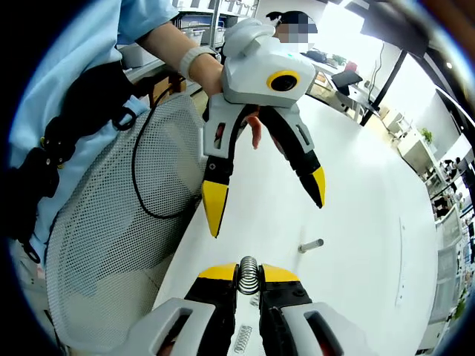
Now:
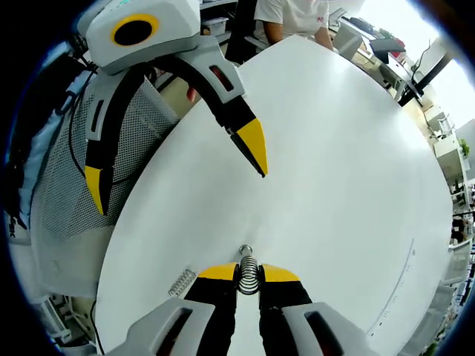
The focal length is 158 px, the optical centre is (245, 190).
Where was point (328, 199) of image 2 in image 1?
[337, 204]
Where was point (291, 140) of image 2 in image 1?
hidden
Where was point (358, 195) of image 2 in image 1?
[353, 197]
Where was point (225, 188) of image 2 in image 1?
[276, 208]
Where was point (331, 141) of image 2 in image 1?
[327, 167]
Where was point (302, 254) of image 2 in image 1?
[334, 241]
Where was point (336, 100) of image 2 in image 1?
[321, 137]
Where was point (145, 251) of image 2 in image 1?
hidden
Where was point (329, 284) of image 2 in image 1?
[357, 259]
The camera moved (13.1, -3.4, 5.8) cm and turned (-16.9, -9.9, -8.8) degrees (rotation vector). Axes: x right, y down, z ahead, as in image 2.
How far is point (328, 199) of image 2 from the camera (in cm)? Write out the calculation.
Same point in image 1: (337, 204)
Lens distortion: too large to triangulate
Depth by eye: about 21.4 cm
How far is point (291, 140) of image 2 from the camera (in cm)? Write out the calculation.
Same point in image 1: hidden, so can't triangulate
Depth by eye: about 22.8 cm
